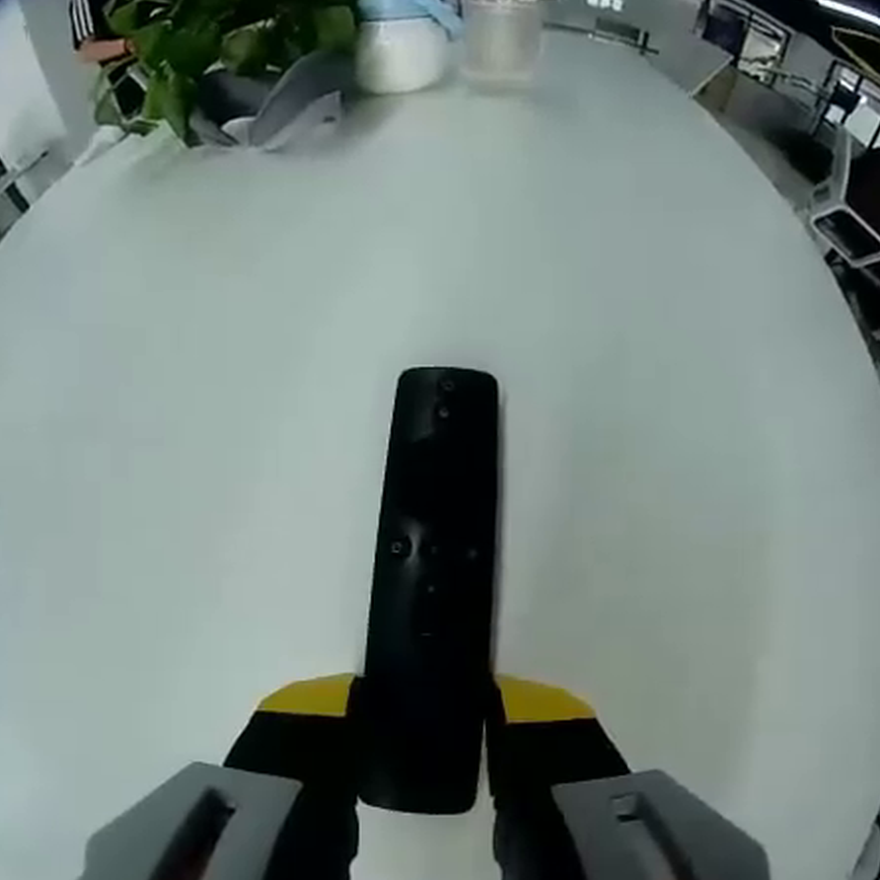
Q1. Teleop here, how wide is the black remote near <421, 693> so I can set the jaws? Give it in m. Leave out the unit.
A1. 0.033

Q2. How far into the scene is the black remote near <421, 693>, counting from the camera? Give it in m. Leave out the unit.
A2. 0.101

